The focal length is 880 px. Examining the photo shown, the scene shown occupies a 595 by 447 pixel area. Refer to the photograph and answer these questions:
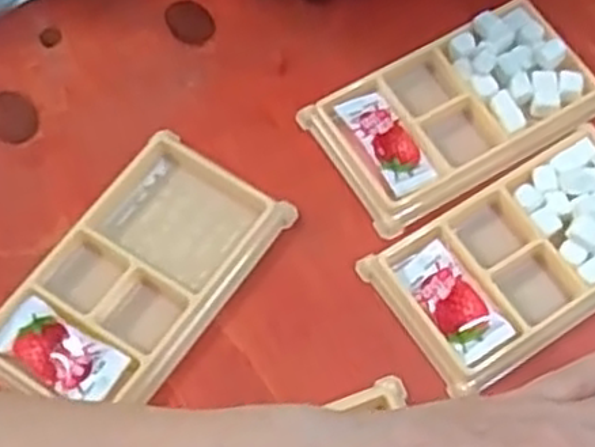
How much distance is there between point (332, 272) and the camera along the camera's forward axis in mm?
401

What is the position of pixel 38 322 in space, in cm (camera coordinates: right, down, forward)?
(-11.1, 4.3, 38.9)

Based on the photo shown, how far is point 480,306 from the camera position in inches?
14.58

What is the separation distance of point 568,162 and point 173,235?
0.188 metres

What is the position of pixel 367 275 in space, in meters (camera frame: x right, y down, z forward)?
(0.032, 0.023, 0.394)

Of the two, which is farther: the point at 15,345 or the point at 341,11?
the point at 341,11

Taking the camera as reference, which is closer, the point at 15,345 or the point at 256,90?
the point at 15,345

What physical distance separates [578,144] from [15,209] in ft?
0.870

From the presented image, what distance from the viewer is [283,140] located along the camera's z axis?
1.424 ft

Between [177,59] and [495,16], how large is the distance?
0.161 meters

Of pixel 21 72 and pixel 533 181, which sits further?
pixel 21 72

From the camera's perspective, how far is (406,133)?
1.370ft

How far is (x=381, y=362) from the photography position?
37.7 centimetres

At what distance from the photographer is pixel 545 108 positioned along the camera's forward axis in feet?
1.400

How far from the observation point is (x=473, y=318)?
0.369m

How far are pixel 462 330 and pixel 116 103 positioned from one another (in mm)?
203

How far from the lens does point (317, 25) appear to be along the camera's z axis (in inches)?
18.23

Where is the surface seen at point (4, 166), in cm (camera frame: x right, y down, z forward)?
(-13.7, -2.6, 43.2)

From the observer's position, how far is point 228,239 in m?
0.403

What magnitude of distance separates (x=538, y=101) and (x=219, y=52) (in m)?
0.163

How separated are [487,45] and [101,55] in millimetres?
193
